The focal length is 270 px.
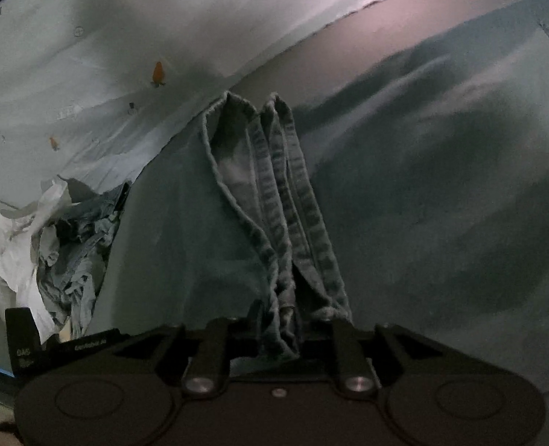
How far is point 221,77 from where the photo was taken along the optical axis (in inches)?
19.91

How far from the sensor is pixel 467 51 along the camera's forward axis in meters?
0.186

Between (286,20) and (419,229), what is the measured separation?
0.447m

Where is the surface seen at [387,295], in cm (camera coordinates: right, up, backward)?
(7.3, -4.6, -16.0)

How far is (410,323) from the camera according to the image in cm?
14.2

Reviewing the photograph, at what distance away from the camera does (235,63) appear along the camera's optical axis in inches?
18.80

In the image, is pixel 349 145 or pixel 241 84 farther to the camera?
pixel 241 84

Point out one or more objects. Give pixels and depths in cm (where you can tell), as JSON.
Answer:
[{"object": "denim", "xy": [441, 205], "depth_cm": 16.0}, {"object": "jeans", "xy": [280, 220]}]

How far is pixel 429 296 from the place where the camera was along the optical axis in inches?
5.57

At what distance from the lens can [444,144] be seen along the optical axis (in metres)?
0.174

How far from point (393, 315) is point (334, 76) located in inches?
11.54

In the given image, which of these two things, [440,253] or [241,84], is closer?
[440,253]

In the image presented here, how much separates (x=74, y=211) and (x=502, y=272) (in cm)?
84.2

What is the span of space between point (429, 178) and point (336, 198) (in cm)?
7.8

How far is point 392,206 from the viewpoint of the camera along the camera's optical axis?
0.608 ft

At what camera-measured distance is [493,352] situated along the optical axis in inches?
3.91

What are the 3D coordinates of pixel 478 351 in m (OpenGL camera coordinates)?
(0.113, -0.069, -0.106)

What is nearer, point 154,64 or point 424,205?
point 424,205
